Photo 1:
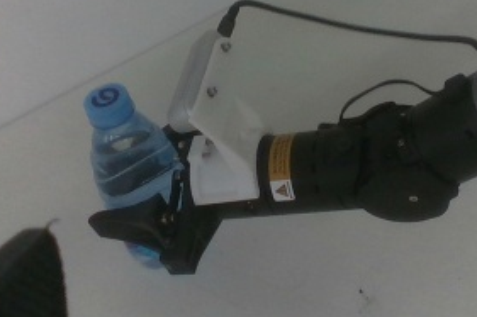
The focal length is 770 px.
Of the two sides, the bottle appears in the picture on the left.
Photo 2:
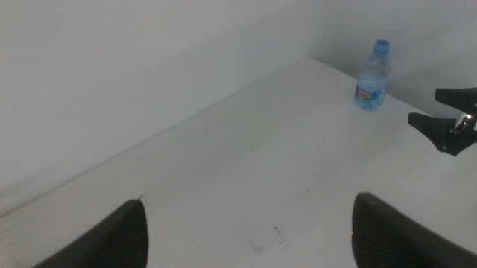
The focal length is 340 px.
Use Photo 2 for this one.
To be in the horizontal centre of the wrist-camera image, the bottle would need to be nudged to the left.
